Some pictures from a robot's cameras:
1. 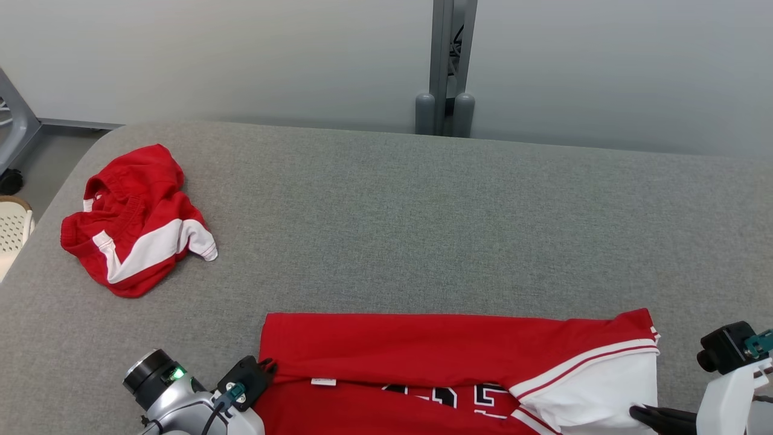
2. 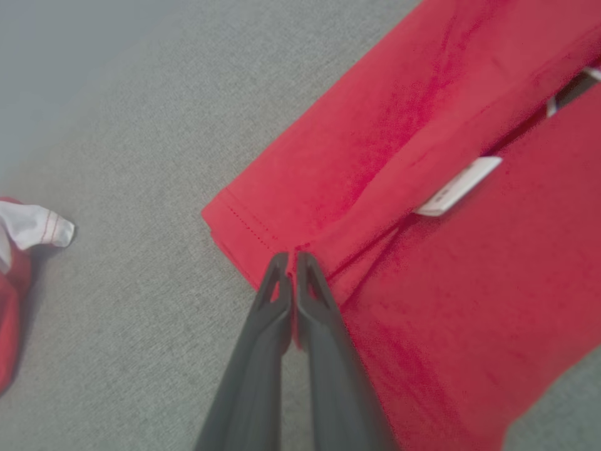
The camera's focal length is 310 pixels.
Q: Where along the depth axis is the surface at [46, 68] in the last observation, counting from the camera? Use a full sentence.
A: Seen from the camera, the surface at [46, 68] in the last observation lies at a depth of 510 mm.
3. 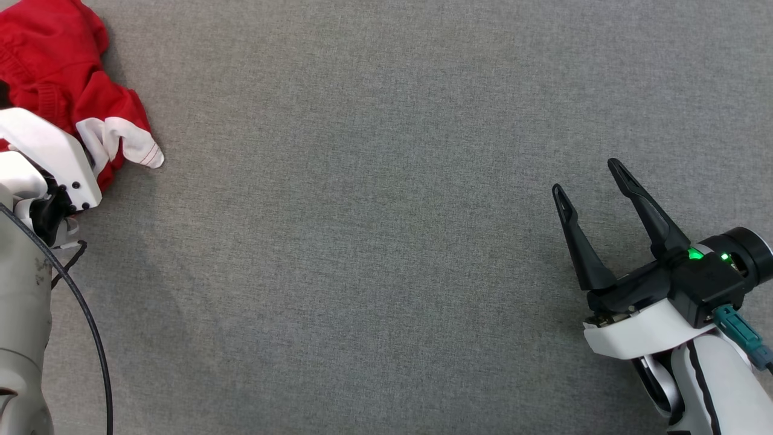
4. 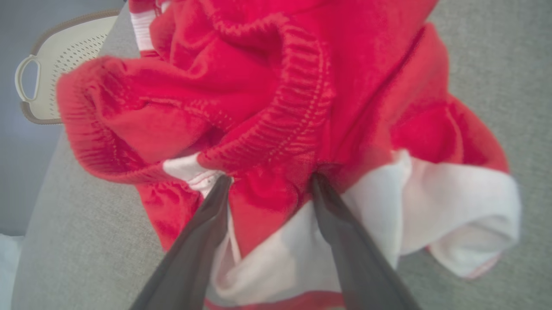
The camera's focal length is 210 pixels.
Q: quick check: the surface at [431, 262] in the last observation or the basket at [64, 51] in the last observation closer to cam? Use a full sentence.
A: Comparing the surface at [431, 262] in the last observation with the basket at [64, 51] in the last observation, the nearer to the camera is the surface at [431, 262] in the last observation.
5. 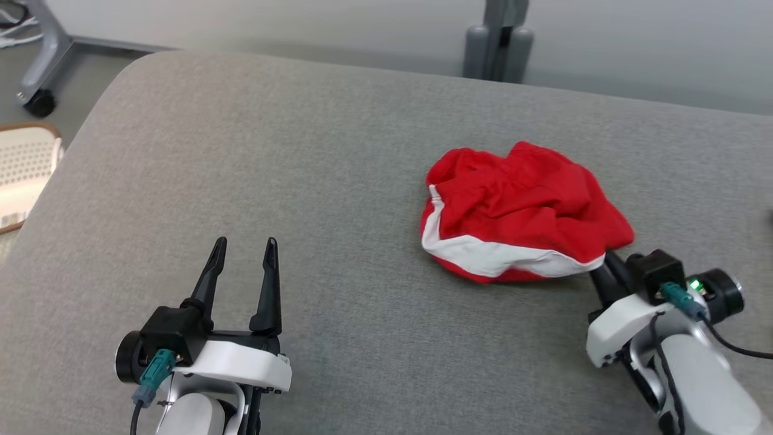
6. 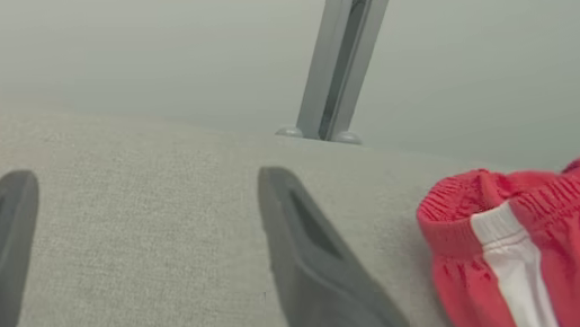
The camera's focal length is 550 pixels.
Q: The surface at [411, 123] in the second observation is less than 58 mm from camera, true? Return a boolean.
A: false
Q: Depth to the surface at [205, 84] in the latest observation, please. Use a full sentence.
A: Along the camera's viewing axis, the surface at [205, 84] in the latest observation is 702 mm out.
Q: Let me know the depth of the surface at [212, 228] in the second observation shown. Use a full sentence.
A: The surface at [212, 228] in the second observation shown lies at roughly 144 mm from the camera.
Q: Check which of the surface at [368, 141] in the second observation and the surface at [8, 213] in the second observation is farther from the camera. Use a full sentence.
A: Comparing the surface at [8, 213] in the second observation and the surface at [368, 141] in the second observation, the more distant object is the surface at [8, 213] in the second observation.
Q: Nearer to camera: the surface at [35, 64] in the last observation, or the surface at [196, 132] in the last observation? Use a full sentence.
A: Of the surface at [35, 64] in the last observation and the surface at [196, 132] in the last observation, the one in front from the camera's view is the surface at [196, 132] in the last observation.
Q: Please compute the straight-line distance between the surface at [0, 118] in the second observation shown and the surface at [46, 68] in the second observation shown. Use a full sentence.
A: The straight-line distance between the surface at [0, 118] in the second observation shown and the surface at [46, 68] in the second observation shown is 122 mm.
